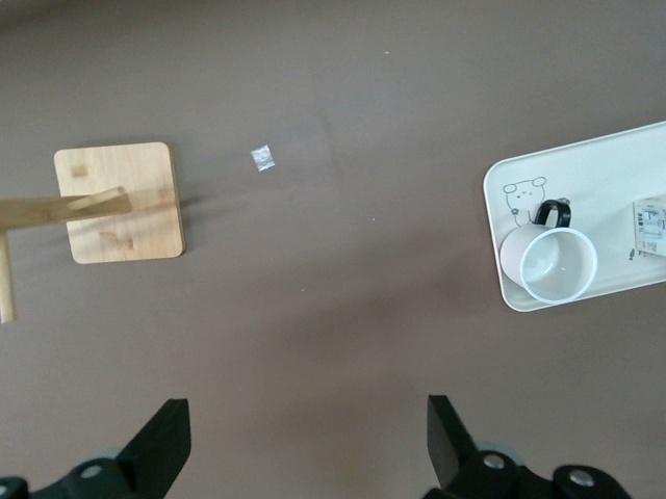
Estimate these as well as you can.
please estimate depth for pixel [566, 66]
About 53 centimetres.
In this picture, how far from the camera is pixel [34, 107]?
About 54 centimetres.
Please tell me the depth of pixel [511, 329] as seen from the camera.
About 59 centimetres.
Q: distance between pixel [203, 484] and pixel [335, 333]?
About 34 centimetres.
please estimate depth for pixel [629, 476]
About 63 centimetres.
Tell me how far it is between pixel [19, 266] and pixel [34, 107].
About 23 centimetres.
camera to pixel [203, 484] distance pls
About 64 centimetres.
